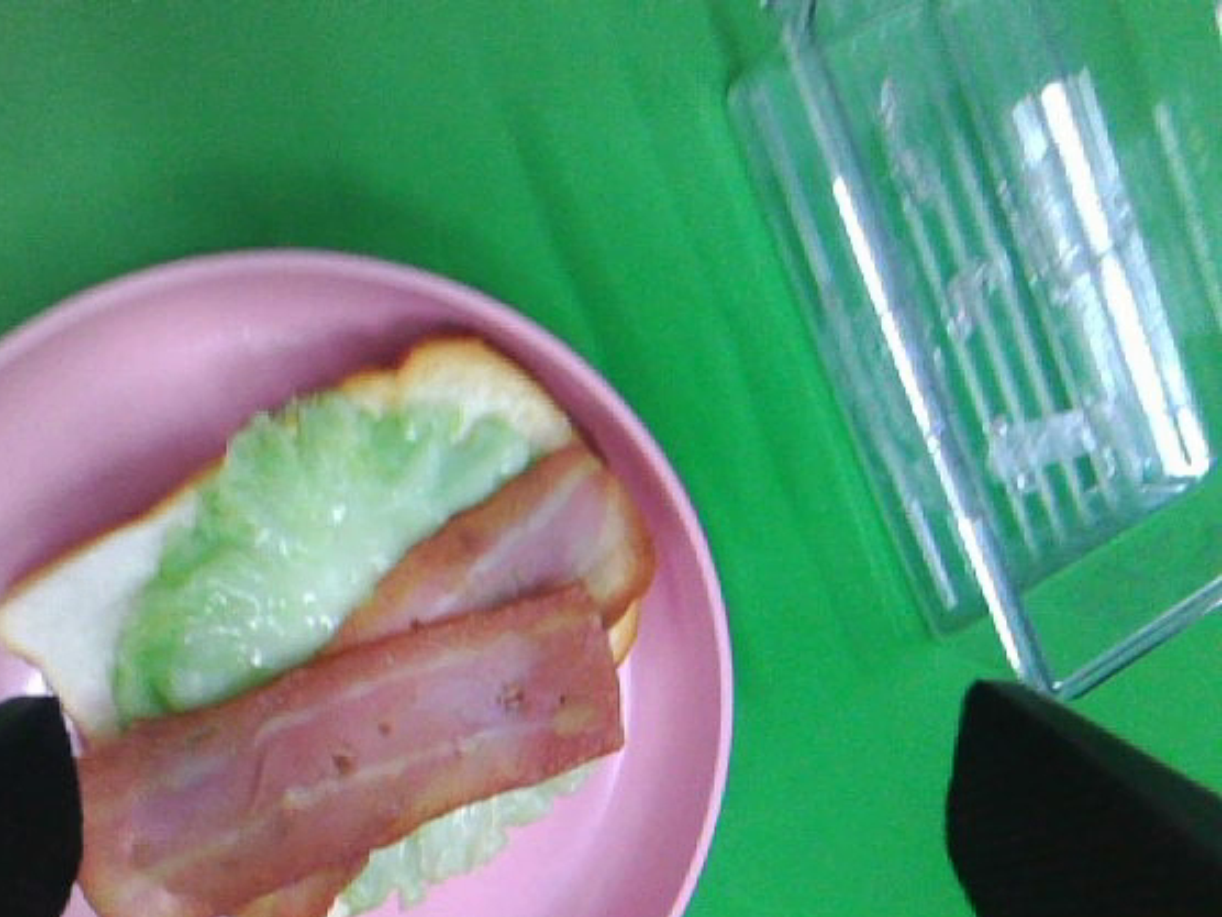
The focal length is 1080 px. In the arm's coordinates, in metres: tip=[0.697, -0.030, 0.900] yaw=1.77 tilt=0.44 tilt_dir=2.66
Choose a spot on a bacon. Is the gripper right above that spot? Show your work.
Bacon: at (223, 803)
Where the gripper would land: (336, 597)
Offset right in the picture ~ -0.024 m
Offset up in the picture ~ -0.045 m
Picture right, in the arm's axes = (cos(yaw), sin(yaw)) = (cos(1.77), sin(1.77)) = (-0.198, 0.980)
Picture up, in the arm's axes = (-sin(yaw), cos(yaw)) = (-0.980, -0.198)
Move = offset right * picture right + offset up * picture up = -0.024 * (-0.198, 0.980) + (-0.045) * (-0.980, -0.198) = (0.049, -0.015) m
Target = tip + move = (0.697, -0.030) + (0.049, -0.015) = (0.746, -0.045) m
Length of the move = sqrt(0.049**2 + (-0.015)**2) = 0.051 m
Lined up (within 0.02 m)? 0.051 >= 0.02, so no
